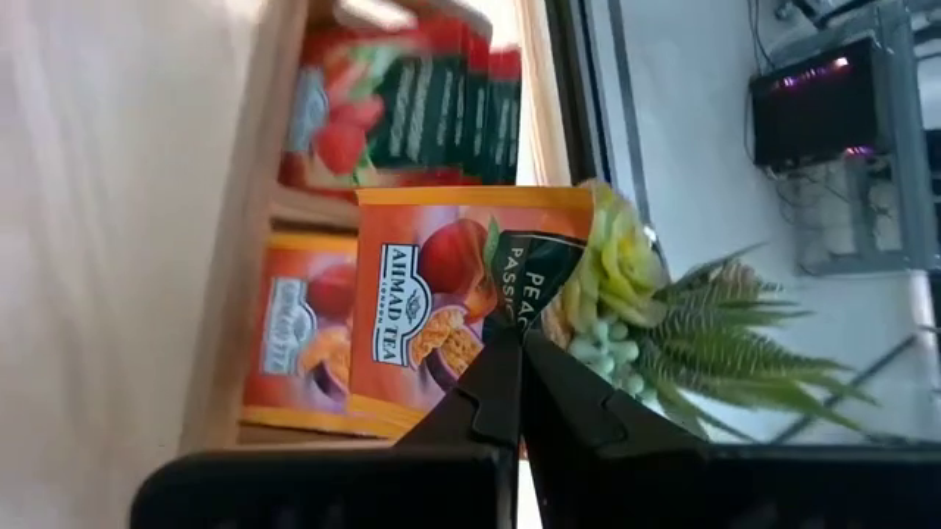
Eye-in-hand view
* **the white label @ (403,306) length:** 3.2 centimetres
